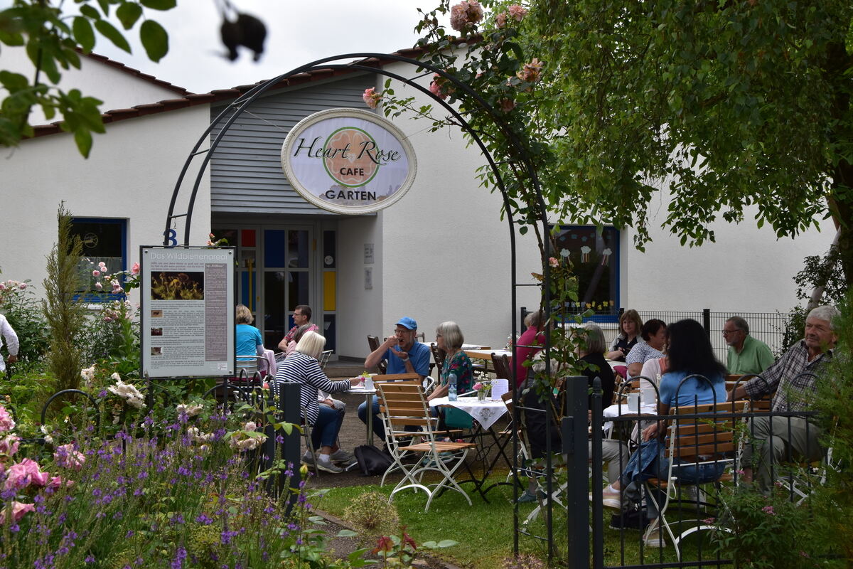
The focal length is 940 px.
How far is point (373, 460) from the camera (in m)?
8.625
